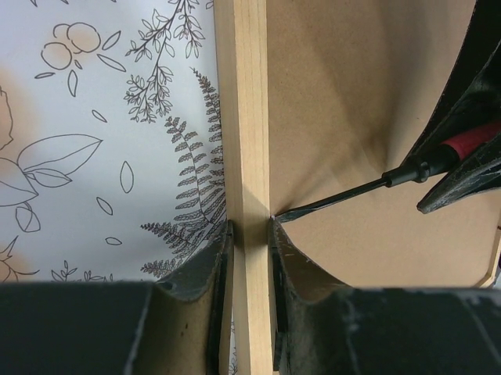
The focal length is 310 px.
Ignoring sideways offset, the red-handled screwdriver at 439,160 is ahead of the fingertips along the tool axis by 4 centimeters.
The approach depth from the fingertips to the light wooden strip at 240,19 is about 4 centimeters.
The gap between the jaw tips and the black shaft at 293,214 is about 3 centimeters.
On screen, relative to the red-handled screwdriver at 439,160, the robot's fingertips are lower.
